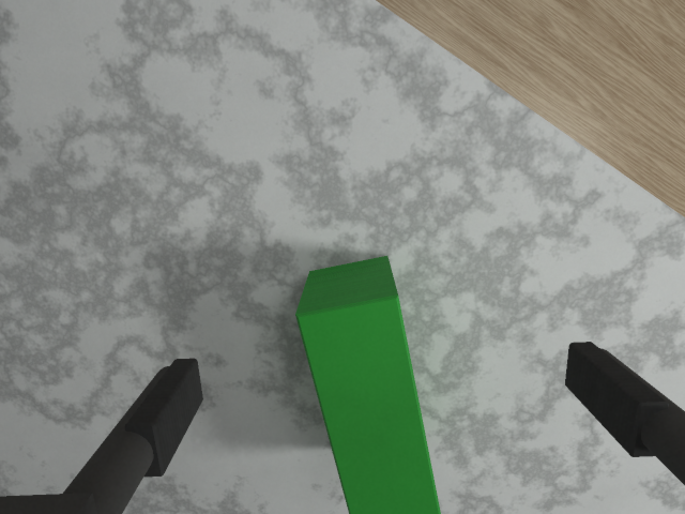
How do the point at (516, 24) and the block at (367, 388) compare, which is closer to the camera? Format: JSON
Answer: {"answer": "block at (367, 388)"}
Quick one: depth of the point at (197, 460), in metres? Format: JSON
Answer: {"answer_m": 0.308}
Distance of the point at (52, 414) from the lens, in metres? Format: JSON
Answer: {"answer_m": 0.300}
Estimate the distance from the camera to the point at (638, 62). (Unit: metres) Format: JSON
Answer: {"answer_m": 0.786}
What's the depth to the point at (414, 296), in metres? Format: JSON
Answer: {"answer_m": 0.268}
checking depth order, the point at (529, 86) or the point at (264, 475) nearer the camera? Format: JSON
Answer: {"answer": "point at (264, 475)"}
